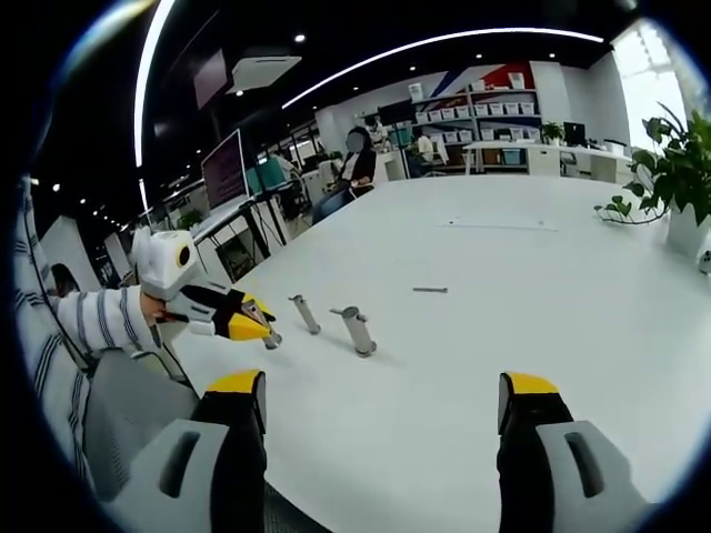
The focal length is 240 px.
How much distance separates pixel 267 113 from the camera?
58.37 inches

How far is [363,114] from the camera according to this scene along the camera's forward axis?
5112 mm

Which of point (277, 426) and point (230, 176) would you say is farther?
point (230, 176)

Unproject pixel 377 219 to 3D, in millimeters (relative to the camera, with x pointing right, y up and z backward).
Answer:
(21, 156, -684)

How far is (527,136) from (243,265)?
18.074ft

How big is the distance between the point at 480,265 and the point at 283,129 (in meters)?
1.92

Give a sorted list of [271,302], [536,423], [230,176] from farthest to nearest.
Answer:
[230,176], [271,302], [536,423]

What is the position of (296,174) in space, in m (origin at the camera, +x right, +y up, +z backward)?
(-1.372, 1.803, -3.953)

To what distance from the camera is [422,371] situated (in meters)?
0.23

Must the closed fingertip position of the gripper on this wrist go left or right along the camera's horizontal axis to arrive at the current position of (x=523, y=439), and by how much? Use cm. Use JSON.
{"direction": "right", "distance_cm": 7.0}

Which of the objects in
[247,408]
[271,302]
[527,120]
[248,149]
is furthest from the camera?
[527,120]

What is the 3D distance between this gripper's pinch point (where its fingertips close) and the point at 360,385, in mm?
126

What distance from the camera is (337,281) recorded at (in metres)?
0.44

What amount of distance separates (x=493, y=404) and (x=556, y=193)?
2.410 ft

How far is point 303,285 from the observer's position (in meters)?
0.45

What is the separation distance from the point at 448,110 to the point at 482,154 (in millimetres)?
1270

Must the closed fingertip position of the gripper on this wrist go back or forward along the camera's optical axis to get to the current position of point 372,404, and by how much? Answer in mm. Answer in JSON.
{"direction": "forward", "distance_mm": 85}

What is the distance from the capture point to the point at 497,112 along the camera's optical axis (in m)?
3.53

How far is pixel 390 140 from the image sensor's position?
12.748 ft

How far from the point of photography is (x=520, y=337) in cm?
22.4

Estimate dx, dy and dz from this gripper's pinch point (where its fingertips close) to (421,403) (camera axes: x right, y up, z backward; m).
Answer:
(0.045, -0.065, -0.073)

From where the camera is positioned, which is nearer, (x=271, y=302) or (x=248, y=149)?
(x=271, y=302)

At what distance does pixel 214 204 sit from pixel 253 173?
1.14 m

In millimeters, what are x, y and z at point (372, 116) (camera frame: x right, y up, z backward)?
(63, 3970, -5049)

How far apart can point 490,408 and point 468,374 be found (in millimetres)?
46

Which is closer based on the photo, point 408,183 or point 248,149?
point 408,183

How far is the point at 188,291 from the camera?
0.22m
